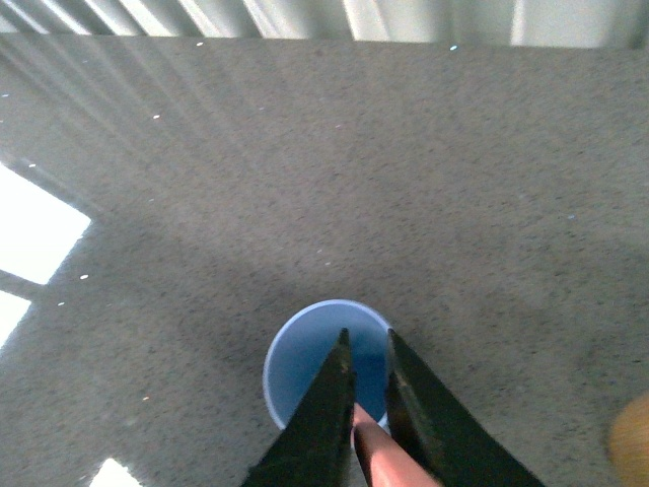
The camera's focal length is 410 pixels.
### Which is farther from the spot the photo was taken from, the surface at 303,427 or the blue cup at 294,357?
blue cup at 294,357

### Which one is more in the foreground, the chopstick at 383,460 or the surface at 432,46?
chopstick at 383,460

### the camera and the surface at 266,253 less than 10 in apart?
No.

### The chopstick at 383,460 to the surface at 432,46, how far? Report lengths in inches. Just the number.
19.1

### Report the depth value at the surface at 395,27. Report lengths in inches. Just the number.
18.4

